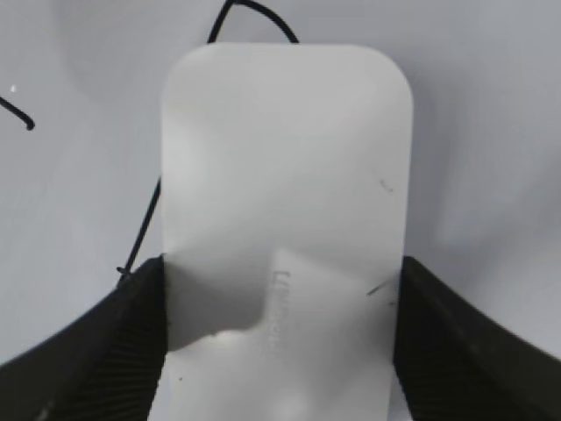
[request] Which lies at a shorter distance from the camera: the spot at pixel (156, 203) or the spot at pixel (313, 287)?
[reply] The spot at pixel (313, 287)
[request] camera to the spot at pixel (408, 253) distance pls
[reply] Roughly 0.140 meters
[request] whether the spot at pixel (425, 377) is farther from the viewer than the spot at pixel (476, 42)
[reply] No
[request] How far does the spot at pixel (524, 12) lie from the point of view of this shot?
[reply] Roughly 0.120 meters
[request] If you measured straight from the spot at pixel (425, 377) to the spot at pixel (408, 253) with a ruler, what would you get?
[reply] Roughly 0.051 meters
